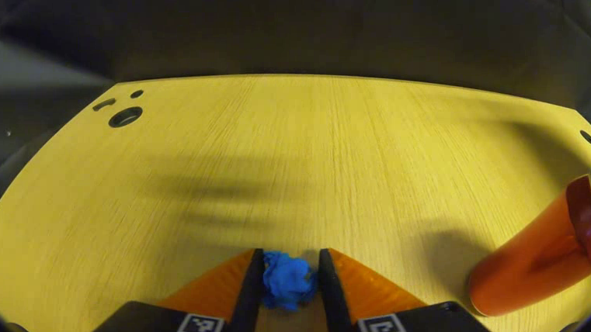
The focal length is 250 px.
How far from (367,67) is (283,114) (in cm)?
16.1

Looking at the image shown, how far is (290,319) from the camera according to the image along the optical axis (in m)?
0.121

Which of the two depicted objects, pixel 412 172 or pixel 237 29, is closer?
pixel 412 172

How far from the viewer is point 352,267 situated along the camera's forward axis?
0.117 meters

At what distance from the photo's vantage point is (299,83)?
1.098ft

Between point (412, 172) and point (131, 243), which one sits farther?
point (412, 172)

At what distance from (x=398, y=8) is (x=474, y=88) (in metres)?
0.223

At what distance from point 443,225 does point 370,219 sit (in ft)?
0.206

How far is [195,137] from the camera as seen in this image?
0.246m

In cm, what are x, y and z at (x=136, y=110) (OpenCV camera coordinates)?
(-22.5, -8.6, 29.1)

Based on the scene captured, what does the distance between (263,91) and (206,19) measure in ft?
0.452

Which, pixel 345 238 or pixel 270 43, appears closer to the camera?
pixel 345 238

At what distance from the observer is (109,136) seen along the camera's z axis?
0.250 metres

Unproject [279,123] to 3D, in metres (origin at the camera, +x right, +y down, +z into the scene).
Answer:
(-0.017, -0.051, 0.262)

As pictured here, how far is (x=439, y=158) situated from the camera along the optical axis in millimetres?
222

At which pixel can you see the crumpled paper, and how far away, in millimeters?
[287, 280], 122 millimeters

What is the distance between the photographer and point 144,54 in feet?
0.980

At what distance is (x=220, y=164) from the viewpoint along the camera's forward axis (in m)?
0.217
